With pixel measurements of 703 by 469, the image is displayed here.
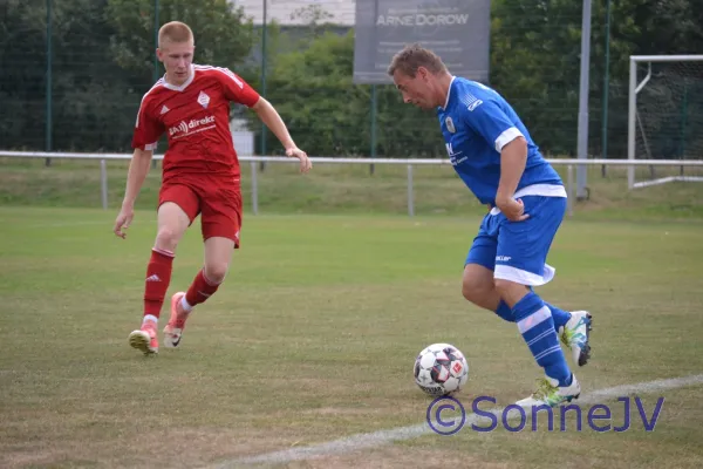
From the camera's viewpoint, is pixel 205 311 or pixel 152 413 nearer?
pixel 152 413

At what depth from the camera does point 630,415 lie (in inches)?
389

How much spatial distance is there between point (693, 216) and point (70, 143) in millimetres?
14021

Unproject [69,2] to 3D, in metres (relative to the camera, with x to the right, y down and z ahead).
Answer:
(-5.99, -4.92, 47.84)

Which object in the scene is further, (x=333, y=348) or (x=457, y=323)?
(x=457, y=323)

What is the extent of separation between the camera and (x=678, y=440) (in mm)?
8984

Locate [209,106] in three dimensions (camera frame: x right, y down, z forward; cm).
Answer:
(-88, -79, 1387)

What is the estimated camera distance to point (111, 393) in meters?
10.7

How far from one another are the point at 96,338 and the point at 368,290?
6075mm

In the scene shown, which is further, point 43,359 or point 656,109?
point 656,109

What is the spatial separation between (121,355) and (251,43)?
34.9m

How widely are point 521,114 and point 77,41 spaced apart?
9.66 meters

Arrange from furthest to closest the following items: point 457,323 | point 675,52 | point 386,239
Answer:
point 675,52 > point 386,239 > point 457,323

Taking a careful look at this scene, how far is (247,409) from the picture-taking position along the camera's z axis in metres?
10.0

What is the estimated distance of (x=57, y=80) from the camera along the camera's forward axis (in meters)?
47.5

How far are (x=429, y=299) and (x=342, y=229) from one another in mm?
14956

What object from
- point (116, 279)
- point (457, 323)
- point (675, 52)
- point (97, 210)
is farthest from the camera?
point (675, 52)

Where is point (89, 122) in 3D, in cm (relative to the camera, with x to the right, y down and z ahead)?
(-552, -236, 4741)

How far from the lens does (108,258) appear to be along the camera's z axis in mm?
25187

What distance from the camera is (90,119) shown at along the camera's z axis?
4744 cm

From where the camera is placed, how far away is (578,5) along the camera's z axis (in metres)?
45.6

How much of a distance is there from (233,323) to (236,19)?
105 feet

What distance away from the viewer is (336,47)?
157 ft
